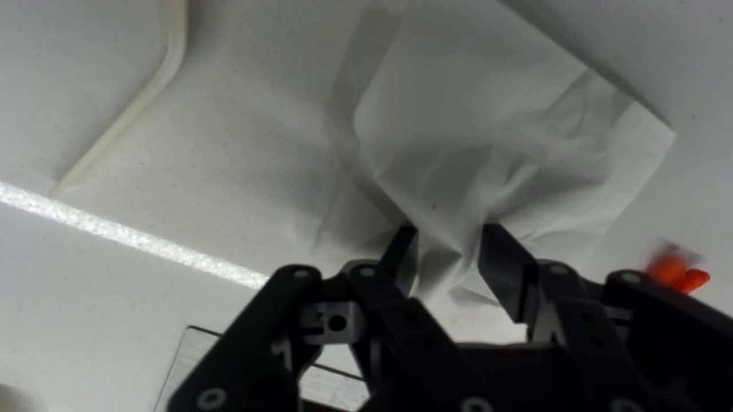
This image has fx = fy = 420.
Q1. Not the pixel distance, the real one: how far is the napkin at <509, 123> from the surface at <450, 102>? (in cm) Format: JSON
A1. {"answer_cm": 2.4}

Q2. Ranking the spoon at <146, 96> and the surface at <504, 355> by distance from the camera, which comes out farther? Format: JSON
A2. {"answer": "spoon at <146, 96>"}

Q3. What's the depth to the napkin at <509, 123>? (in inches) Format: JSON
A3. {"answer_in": 6.0}

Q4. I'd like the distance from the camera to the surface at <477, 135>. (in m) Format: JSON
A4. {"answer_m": 0.154}

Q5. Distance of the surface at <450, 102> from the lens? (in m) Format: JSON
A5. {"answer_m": 0.149}

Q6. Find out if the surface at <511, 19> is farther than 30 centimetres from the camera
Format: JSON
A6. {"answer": false}

